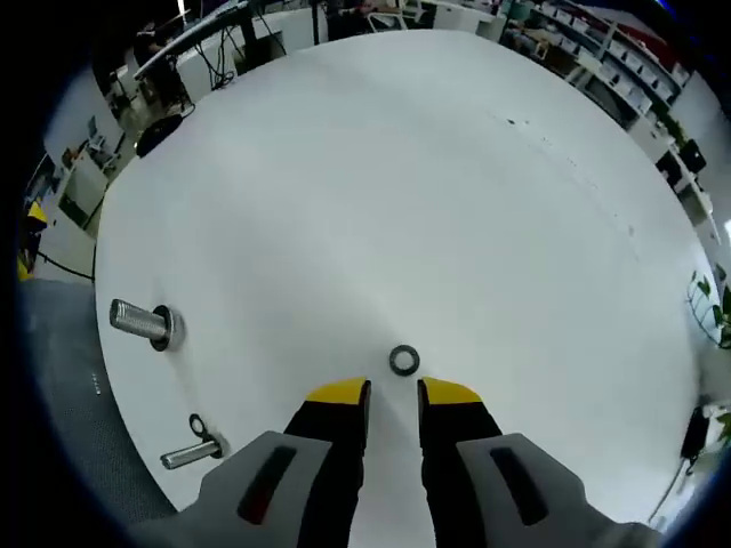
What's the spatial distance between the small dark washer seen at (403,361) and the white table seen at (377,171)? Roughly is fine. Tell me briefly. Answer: About 152 millimetres.
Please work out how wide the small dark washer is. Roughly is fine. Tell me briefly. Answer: 19 millimetres, roughly.
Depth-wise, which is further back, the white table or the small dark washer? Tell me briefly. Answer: Farther: the white table
